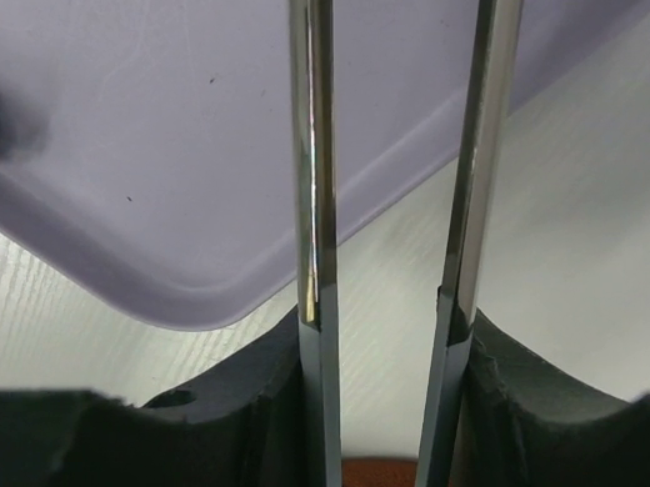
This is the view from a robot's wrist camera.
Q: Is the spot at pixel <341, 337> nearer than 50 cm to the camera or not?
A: yes
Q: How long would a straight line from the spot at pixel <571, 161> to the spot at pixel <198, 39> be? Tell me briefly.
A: About 10.3 cm, straight-line.
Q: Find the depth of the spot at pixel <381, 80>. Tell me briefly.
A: Maybe 13.5 cm.
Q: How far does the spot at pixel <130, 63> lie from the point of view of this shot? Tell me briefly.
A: 14.8 cm or so.
